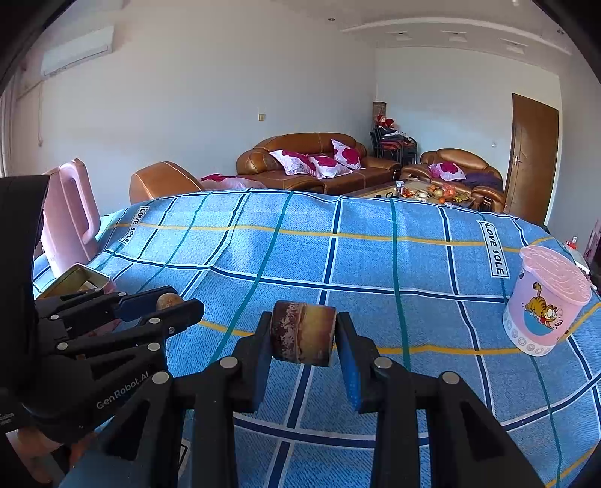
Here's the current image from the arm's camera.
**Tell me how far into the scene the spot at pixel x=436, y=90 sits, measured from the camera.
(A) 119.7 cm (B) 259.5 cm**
(B)

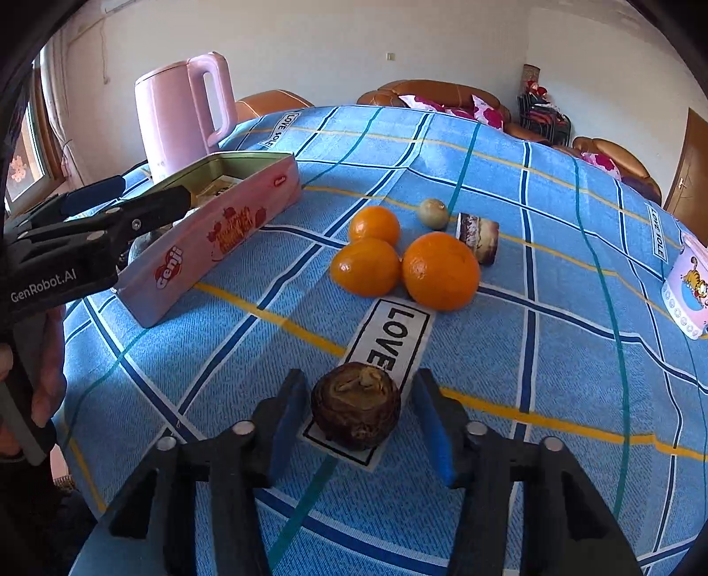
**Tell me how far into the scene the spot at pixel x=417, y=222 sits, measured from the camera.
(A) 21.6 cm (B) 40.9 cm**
(A)

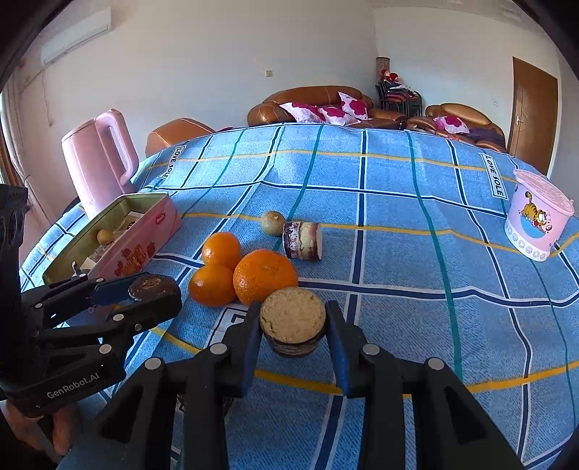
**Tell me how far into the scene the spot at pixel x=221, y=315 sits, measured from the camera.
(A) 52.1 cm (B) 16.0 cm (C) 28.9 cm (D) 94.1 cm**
(B)

